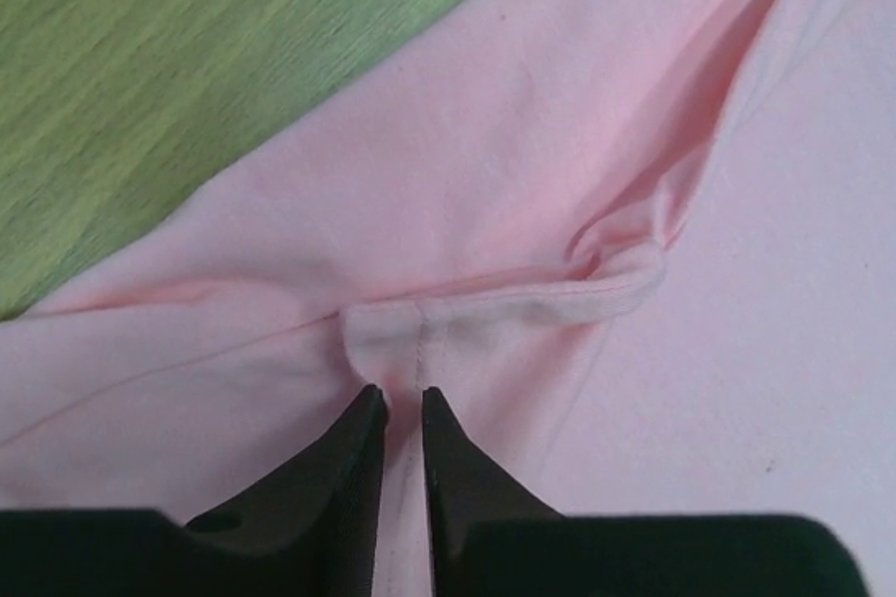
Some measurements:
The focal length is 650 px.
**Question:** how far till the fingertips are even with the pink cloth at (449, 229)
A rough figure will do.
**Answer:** 3 centimetres

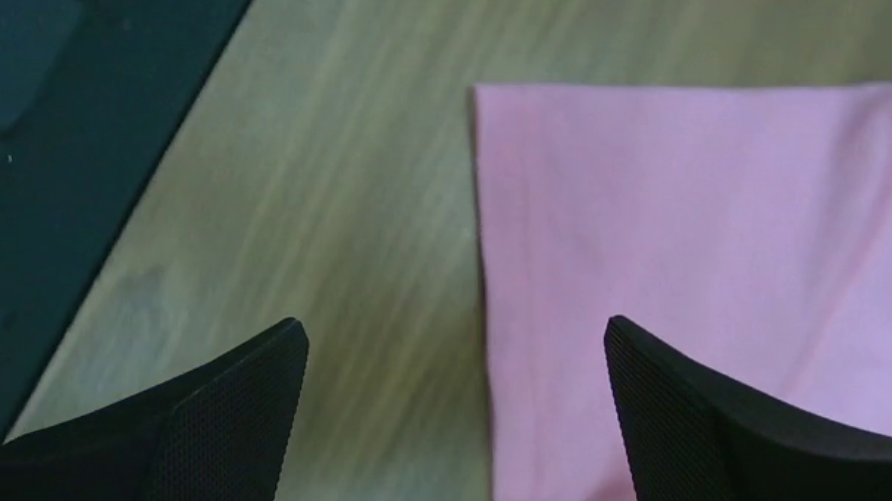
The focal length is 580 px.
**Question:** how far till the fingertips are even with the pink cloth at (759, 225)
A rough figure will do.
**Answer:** 8 centimetres

